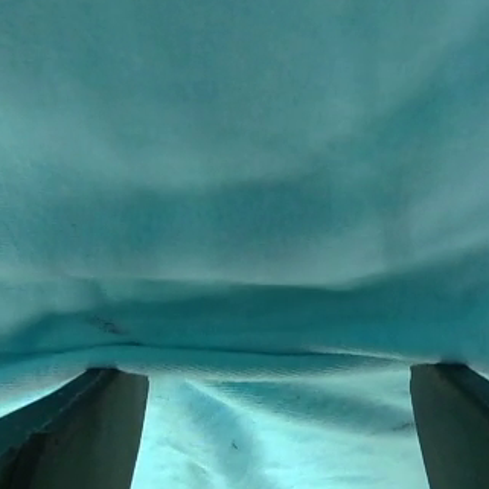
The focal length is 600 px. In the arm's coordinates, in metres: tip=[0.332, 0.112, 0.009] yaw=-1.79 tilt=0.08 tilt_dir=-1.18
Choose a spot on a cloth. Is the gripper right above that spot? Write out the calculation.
Cloth: pixel (265, 159)
Where the gripper would land: (276, 356)
Error right in the image ≈ -0.002 m
Error up in the image ≈ 0.062 m
Image right, in the arm's axes = (cos(yaw), sin(yaw)) = (cos(-1.79), sin(-1.79)) = (-0.217, -0.976)
Image up, in the arm's axes = (-sin(yaw), cos(yaw)) = (0.976, -0.217)
Move = error right × image right + error up × image up = -0.002 × (-0.217, -0.976) + 0.062 × (0.976, -0.217) = (0.061, -0.012) m
Goal = tip + move = (0.332, 0.112) + (0.061, -0.012) = (0.393, 0.100) m
Distance to move = √(0.061² + (-0.012)²) = 0.062 m
Lined up (within 0.02 m)? 0.062 ≥ 0.02, so no
